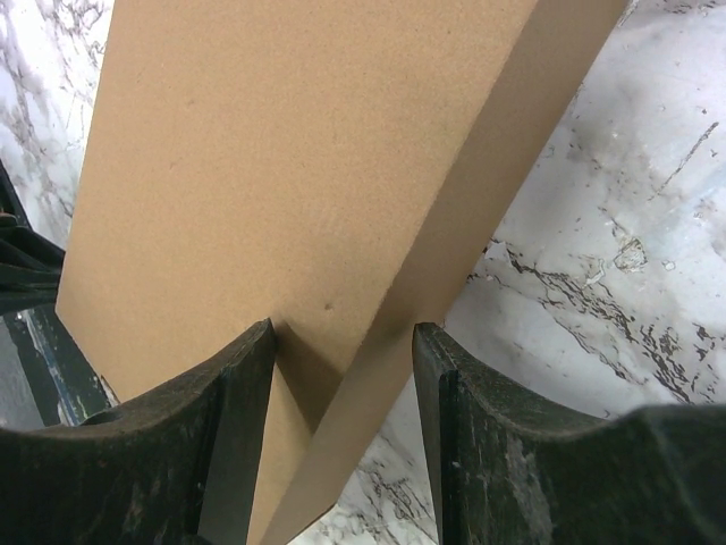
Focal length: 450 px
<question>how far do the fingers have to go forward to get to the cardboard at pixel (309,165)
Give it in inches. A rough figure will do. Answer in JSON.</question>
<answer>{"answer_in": 1}</answer>
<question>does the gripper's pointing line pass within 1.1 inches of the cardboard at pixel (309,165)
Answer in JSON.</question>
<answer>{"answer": false}</answer>
